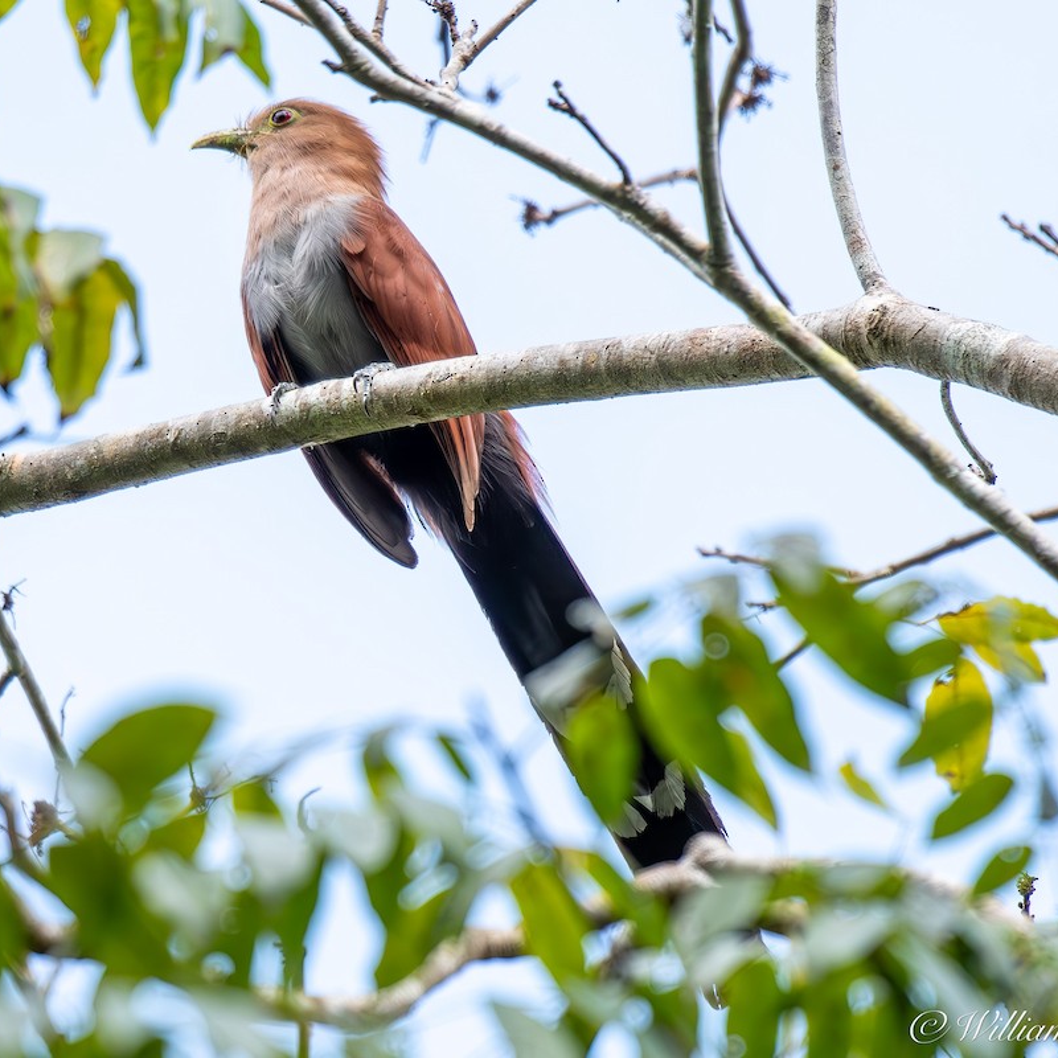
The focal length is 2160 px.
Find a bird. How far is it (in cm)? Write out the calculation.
Position in the image: (447, 467)
Opposite edges: (251, 118), (676, 853)
Apparent size = √((676 - 251)² + (853 - 118)²) = 849 px
Actual size ≈ 37.0 cm
Distance = focal length × actual size / apparent size = 2160 × 37.0 / 849 = 94.1 cm
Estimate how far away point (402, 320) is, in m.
0.925
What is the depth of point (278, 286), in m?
0.953
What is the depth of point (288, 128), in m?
1.065
